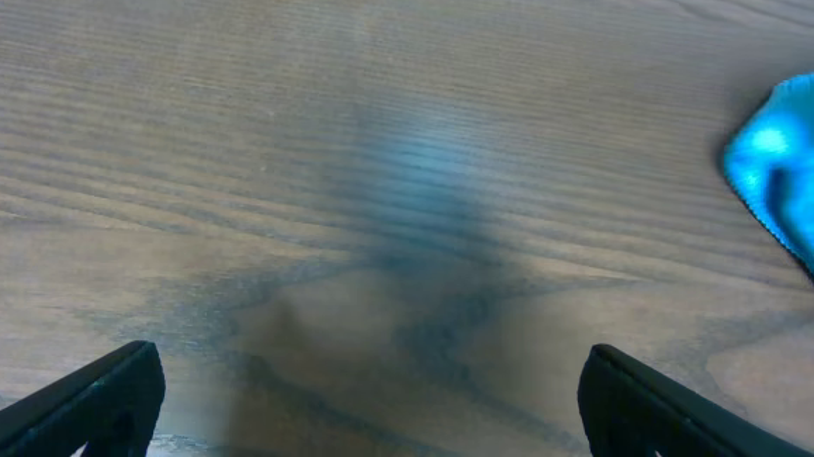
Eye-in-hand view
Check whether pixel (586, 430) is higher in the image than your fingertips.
No.
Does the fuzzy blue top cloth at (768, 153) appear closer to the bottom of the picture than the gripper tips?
No.
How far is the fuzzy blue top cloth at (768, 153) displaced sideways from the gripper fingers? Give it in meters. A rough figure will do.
For the fuzzy blue top cloth at (768, 153): 0.20 meters right.
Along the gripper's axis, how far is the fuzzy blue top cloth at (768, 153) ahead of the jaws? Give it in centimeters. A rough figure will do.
14 centimeters forward.
